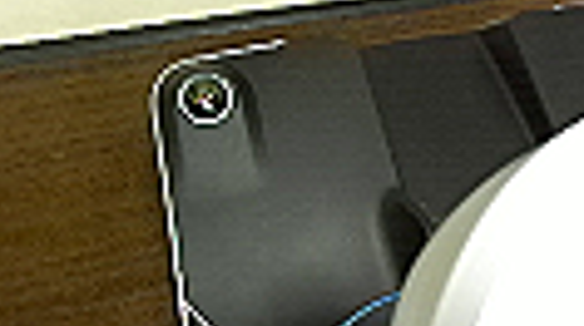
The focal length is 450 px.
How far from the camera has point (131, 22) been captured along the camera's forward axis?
75.8cm

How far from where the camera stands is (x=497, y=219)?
4.56 inches

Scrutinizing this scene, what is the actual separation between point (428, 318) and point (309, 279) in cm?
30.4

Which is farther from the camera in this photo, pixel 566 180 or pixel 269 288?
pixel 269 288

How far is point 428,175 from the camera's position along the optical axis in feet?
1.60

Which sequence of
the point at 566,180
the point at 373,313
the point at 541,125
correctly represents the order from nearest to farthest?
the point at 566,180 < the point at 373,313 < the point at 541,125

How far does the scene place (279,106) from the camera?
0.47 m

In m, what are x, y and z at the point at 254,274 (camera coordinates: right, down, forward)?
(-0.034, 0.102, 0.410)

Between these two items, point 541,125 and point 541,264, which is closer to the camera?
point 541,264

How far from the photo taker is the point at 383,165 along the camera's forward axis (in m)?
0.45

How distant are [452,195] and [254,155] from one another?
217mm

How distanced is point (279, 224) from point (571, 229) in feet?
1.04

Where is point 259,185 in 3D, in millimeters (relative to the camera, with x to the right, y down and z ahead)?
(-31, 22, 441)

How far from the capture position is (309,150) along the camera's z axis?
1.498 feet

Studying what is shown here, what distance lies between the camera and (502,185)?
0.12 metres

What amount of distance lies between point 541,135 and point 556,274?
0.43 meters

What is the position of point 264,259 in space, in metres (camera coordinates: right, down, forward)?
(-0.025, 0.090, 0.416)

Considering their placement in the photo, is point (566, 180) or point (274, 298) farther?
point (274, 298)

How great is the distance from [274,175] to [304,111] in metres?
0.08

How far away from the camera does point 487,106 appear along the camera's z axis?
0.53m

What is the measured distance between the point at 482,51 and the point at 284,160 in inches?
11.88

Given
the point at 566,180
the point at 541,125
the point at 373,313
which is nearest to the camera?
the point at 566,180

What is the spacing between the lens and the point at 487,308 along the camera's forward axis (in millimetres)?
118
